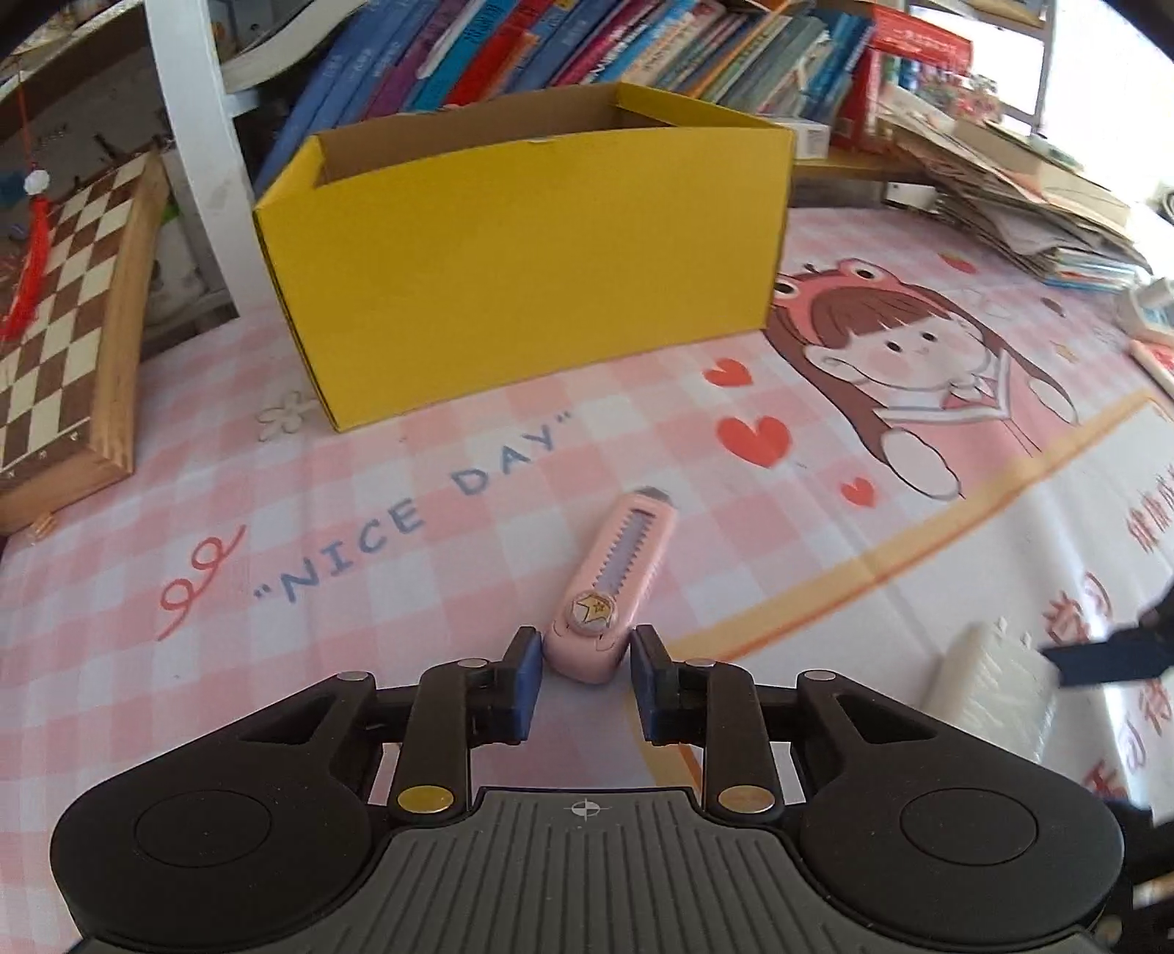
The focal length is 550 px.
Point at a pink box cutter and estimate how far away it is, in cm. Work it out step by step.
Pixel: (613, 586)
Endpoints: (577, 566), (645, 600)
Size in pixels = √((645 − 577)² + (600 − 566)²) = 76 px
Actual size ≈ 2.3 cm
Depth = focal length × actual size ÷ size in pixels = 550 × 2.3 ÷ 76 = 16.6 cm
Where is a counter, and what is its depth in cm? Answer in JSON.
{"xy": [367, 586], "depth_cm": 19.0}
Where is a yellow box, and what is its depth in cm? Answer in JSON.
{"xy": [527, 258], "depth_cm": 21.2}
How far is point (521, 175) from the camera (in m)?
0.18
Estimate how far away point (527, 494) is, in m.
0.22
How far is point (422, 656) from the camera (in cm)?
17.2
